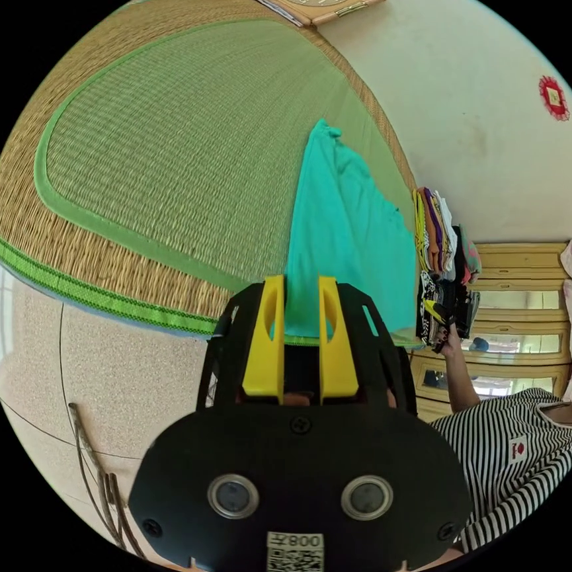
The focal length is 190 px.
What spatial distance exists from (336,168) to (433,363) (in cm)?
189.0

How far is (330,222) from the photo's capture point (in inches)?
10.76

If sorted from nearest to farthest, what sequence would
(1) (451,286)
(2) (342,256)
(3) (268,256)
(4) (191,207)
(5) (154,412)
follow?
(4) (191,207)
(3) (268,256)
(2) (342,256)
(5) (154,412)
(1) (451,286)

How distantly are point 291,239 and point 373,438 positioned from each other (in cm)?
22.3

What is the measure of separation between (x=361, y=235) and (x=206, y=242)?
0.994 ft

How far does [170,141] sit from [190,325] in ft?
0.595

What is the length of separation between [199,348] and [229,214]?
0.706m

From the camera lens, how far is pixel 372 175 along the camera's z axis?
435mm

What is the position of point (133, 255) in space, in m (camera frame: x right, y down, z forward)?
(-0.128, -0.025, 0.125)

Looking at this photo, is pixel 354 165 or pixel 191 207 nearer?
pixel 191 207

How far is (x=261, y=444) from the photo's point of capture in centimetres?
4.3

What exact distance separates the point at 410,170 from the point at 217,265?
4.442ft

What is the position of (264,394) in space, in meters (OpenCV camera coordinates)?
(-0.008, 0.040, 0.062)

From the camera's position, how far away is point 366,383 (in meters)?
0.061

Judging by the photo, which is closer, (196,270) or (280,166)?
(196,270)

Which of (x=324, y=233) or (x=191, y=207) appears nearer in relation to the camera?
(x=191, y=207)

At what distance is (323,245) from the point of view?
0.872ft

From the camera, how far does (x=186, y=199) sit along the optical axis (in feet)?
0.495

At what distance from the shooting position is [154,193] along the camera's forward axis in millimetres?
129

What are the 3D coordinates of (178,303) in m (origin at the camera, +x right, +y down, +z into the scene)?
(-0.097, 0.016, 0.152)

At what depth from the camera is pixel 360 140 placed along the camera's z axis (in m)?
0.398

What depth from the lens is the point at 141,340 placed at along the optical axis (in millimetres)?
563

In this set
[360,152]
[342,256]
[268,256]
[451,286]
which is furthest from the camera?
[451,286]
